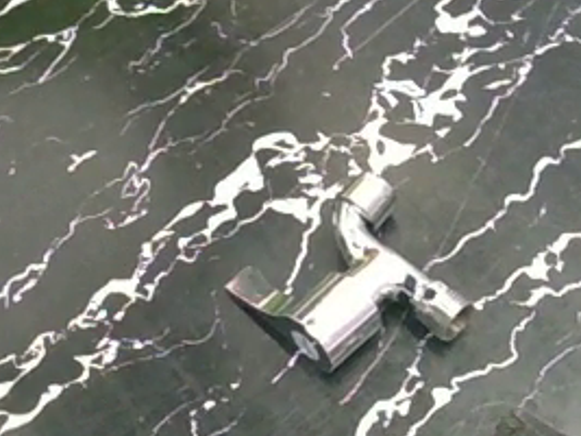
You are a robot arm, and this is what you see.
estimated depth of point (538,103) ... 45 centimetres.
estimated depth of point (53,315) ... 42 centimetres.
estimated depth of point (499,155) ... 43 centimetres.
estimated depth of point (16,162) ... 48 centimetres.
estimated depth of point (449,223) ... 42 centimetres.
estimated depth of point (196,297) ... 41 centimetres.
